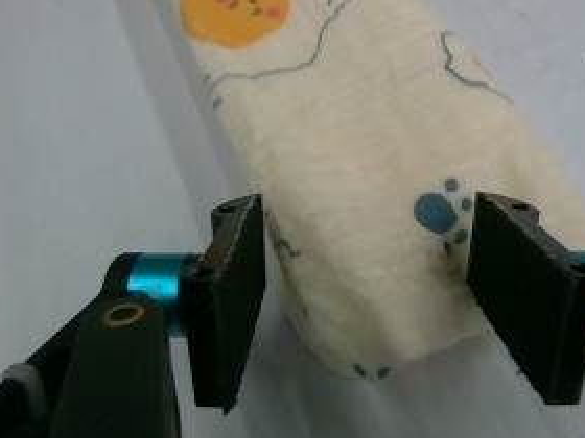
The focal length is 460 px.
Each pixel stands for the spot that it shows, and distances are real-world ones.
how far pixel x=40, y=165 from pixel x=456, y=274
Round it. ~13 centimetres.
Find the depth of pixel x=391, y=163. Round it. ~11 centimetres.
Work out whether pixel x=310, y=63 or pixel x=17, y=3 is the more distant one. Pixel x=17, y=3.
How much deeper does pixel x=136, y=199 sit in the image than pixel x=456, y=274? Round it. ~5 centimetres.
